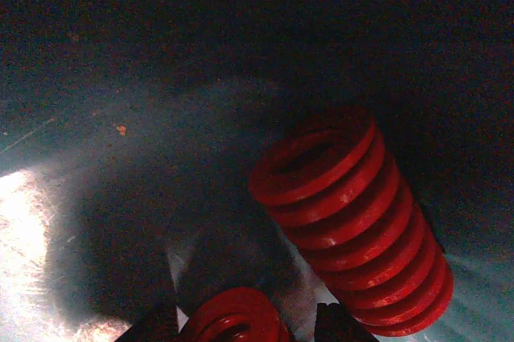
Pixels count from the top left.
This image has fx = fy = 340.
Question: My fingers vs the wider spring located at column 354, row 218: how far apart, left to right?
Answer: Around 21 mm to the right.

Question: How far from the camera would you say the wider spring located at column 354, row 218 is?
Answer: It's about 66 mm away.

